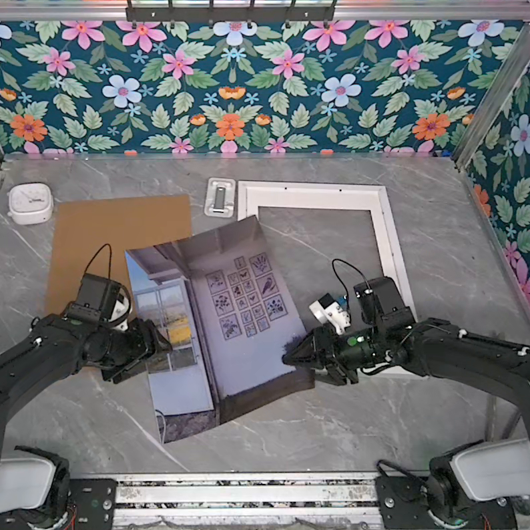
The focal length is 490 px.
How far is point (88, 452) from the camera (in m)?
0.808
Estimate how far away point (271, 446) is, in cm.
81.0
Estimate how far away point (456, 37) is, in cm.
100.8
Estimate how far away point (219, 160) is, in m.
1.219
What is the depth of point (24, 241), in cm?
106.5
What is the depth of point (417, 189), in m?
1.158
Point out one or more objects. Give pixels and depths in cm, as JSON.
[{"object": "white round device", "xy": [30, 204], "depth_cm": 108.7}, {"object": "black hook rail", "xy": [169, 13], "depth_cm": 92.9}]
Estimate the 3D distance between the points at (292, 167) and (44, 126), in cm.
61.5
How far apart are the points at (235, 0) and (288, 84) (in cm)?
23.9
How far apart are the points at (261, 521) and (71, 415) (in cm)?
35.2
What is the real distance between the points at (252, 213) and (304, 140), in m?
0.272
